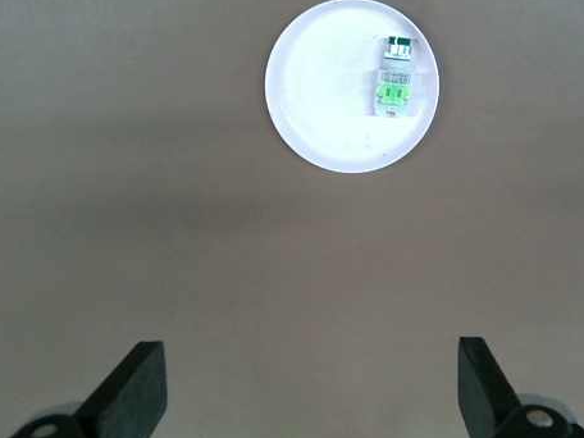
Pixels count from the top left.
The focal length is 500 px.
Input: In 3D, how far are the fingertips from the pale round plate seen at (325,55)? Roughly is fine.
Output: 0.41 m
